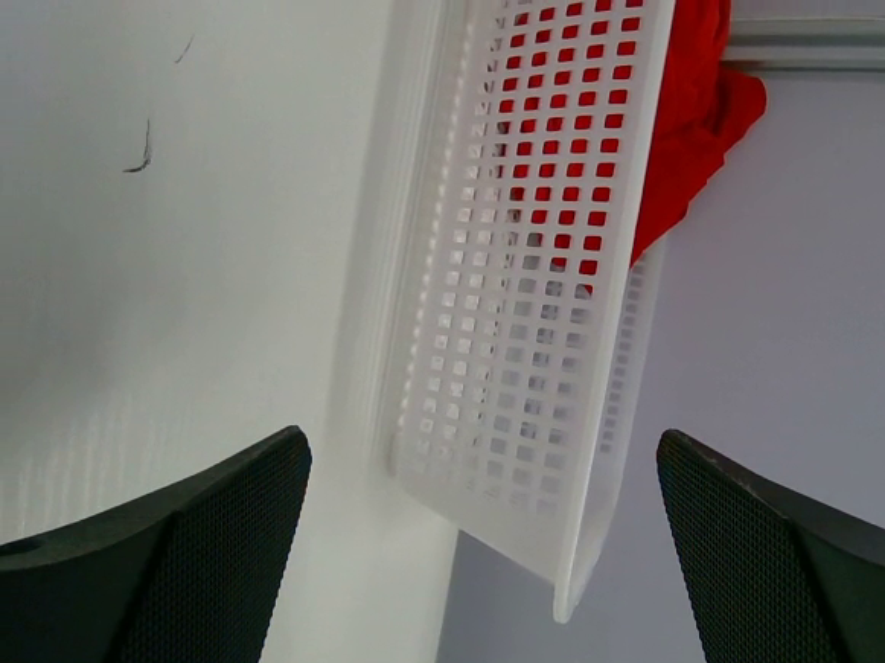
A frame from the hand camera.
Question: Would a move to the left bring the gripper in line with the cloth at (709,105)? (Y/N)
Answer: N.

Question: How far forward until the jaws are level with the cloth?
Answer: Approx. 34.7 cm.

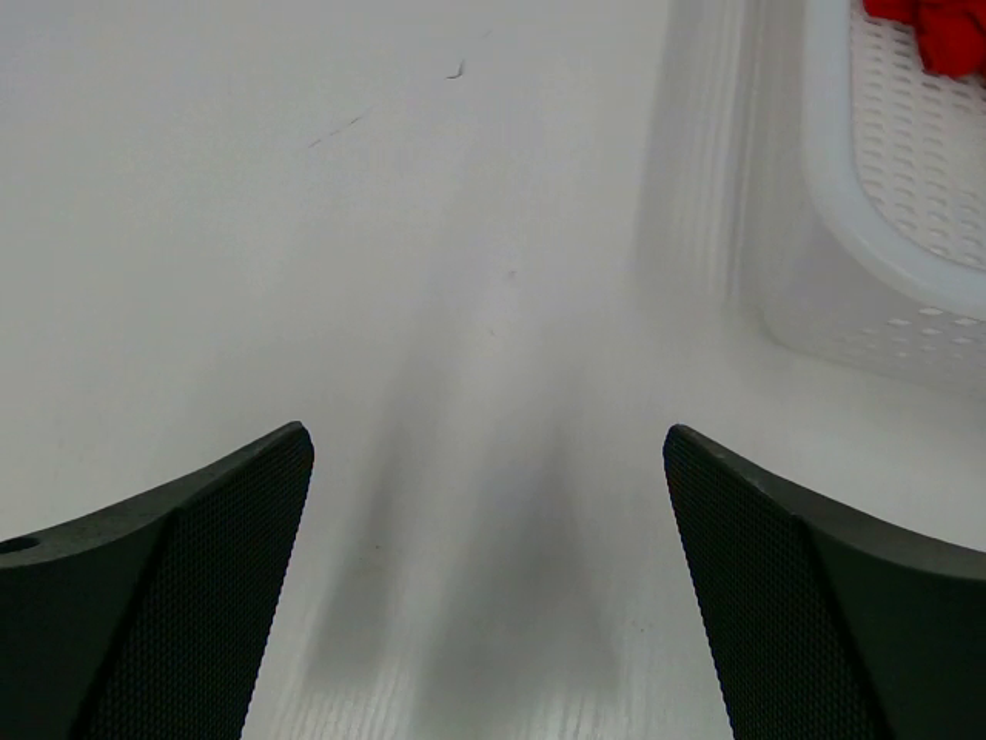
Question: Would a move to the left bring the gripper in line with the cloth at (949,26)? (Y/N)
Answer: N.

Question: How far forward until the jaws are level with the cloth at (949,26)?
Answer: Approx. 24.0 cm.

